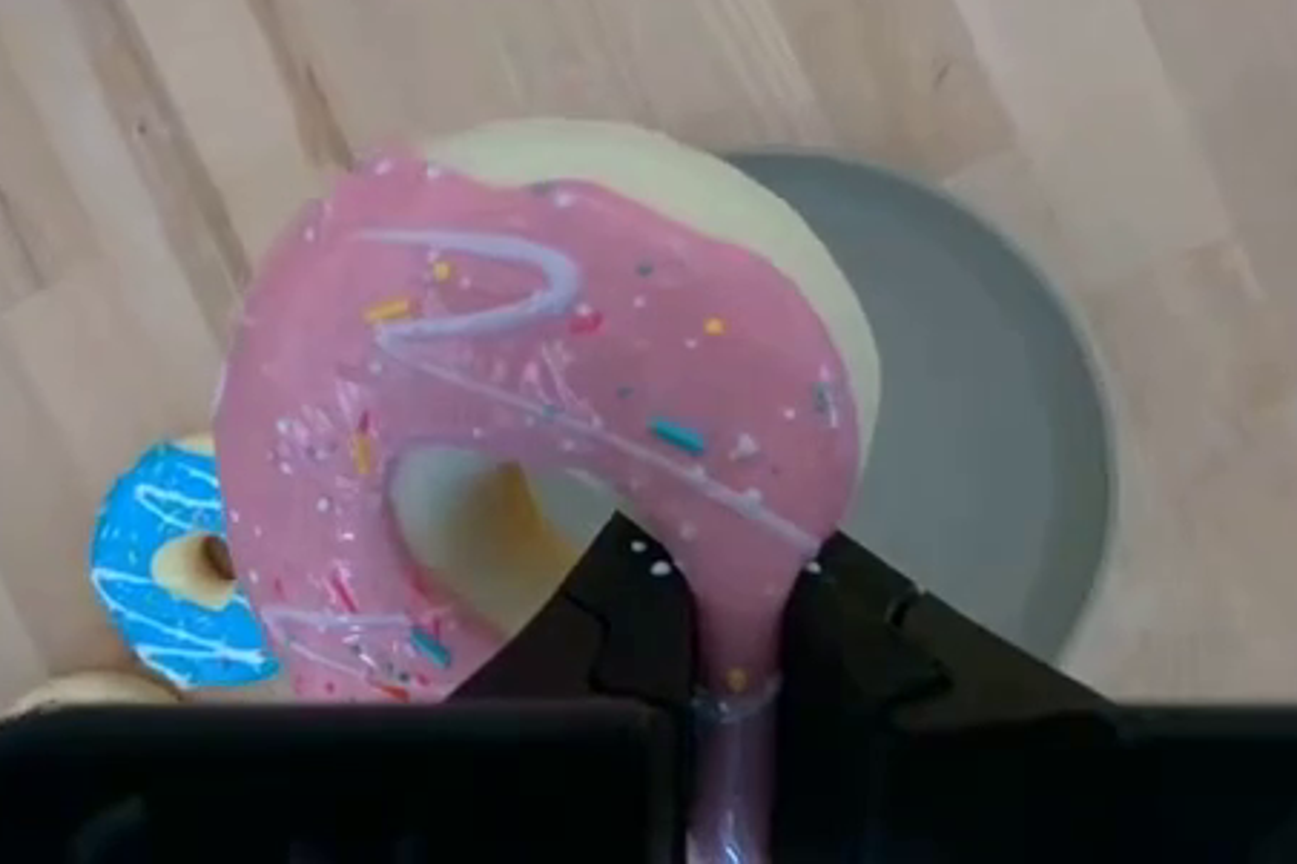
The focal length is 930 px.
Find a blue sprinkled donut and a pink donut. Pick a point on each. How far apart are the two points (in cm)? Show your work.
Blue sprinkled donut: at (173, 604), depth ≈ 29.9 cm
Pink donut: at (517, 322), depth ≈ 8.5 cm
Offset across the image ≈ 15.9 cm
Depth offset = 29.9 - 8.5 = 21.4 cm
Straight-line distance = sqrt(offset across the image^2 + depth offset^2) = sqrt(15.9^2 + 21.4^2) = 26.7 cm
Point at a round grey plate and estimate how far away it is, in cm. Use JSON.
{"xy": [985, 506], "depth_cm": 27.2}
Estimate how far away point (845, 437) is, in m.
0.084
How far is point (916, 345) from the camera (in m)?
0.276
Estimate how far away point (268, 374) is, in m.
0.096
